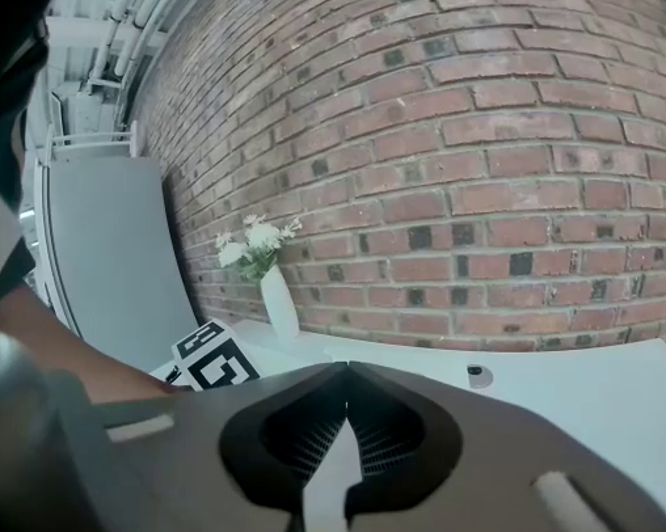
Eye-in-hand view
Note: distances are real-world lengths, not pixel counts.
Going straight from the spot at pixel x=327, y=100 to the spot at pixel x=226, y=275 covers 64.2 centimetres.
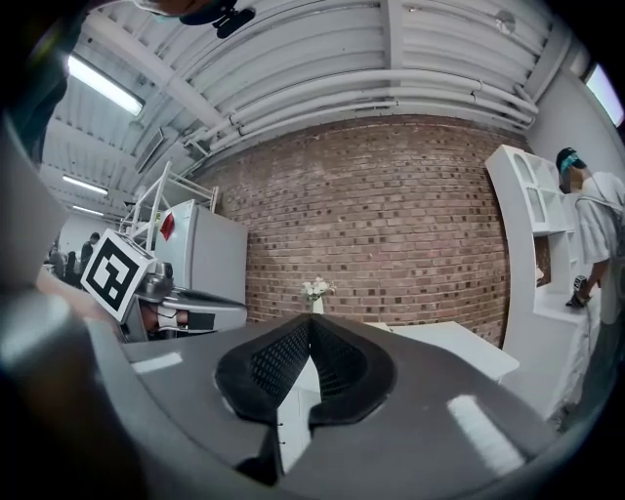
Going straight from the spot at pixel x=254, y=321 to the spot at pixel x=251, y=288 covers 29.0 centimetres.
